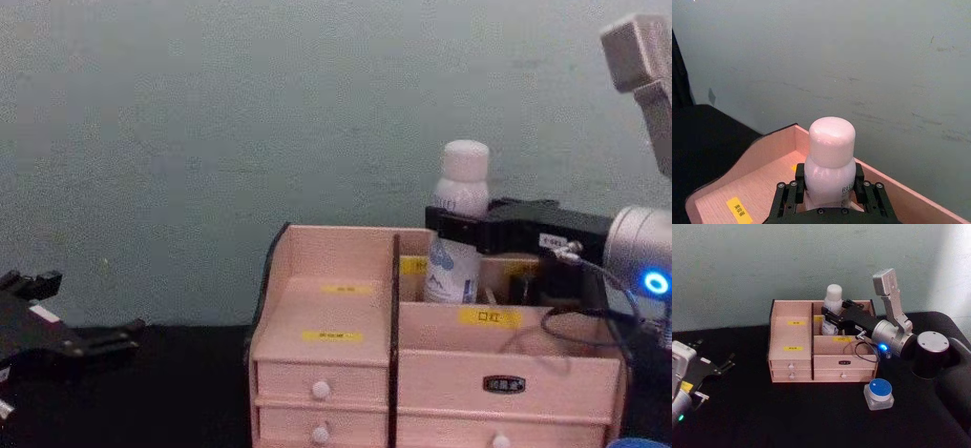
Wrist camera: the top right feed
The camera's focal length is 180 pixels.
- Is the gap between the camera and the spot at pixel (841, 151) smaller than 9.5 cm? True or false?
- False
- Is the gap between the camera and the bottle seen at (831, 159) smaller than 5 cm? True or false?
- False
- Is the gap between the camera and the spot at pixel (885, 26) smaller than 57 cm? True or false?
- True
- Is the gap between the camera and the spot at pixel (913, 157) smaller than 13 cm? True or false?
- False
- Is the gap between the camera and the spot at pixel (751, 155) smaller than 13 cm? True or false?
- False
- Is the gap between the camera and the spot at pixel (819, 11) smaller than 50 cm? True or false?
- True
